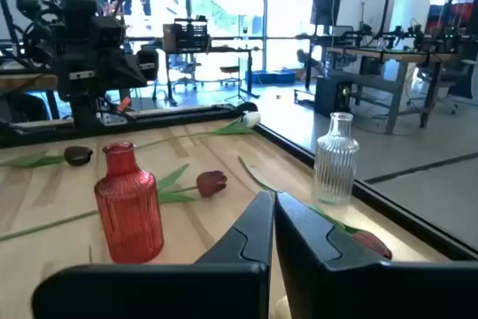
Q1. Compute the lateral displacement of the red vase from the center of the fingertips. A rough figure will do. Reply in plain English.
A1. The lateral shift required before the jaws line up with the red vase is 13 cm to the left.

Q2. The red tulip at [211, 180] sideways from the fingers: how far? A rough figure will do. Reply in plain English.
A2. To line the gripper up with the red tulip at [211, 180], it needs to move 7 cm to the left.

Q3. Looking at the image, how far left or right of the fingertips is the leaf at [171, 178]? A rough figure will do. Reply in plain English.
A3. Compared with the fingertips, the leaf at [171, 178] sits off to the side by 13 cm to the left.

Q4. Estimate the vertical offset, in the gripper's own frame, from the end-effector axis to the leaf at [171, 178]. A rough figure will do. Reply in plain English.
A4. The up/down move of the end effector in its own frame that lines it up with the leaf at [171, 178] is 13 cm down.

